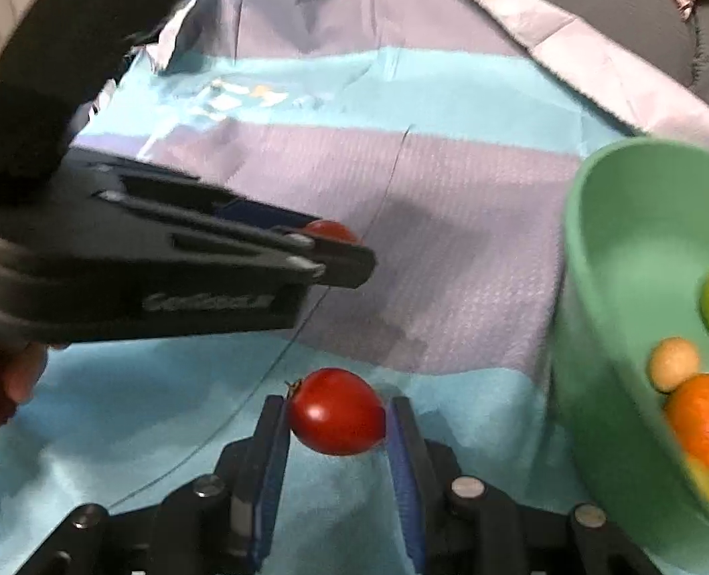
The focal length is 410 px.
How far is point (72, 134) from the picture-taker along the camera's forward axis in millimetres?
65

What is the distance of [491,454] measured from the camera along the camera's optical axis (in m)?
0.12

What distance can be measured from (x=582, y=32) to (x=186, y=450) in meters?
0.49

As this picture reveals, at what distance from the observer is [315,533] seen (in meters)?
0.12

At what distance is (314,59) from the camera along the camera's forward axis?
48.9 cm

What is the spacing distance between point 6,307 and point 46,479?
0.459ft

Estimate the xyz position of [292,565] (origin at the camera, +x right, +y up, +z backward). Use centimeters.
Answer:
(-1.9, -8.8, -10.8)

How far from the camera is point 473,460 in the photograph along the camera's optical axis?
0.392ft

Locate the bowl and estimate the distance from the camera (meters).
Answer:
[600,217], 0.159 meters

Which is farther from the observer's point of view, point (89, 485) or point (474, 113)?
point (474, 113)

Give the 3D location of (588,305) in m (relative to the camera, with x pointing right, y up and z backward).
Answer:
(0.061, -0.004, -0.095)

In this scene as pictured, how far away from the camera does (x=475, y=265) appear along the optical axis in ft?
0.62

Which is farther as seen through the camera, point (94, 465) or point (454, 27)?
point (454, 27)

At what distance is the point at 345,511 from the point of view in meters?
0.12

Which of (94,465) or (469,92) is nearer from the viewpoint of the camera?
(94,465)

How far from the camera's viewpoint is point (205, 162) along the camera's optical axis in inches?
11.37

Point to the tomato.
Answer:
(332, 230)

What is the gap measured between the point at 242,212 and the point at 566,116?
1.083 ft

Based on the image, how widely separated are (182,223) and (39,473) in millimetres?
147
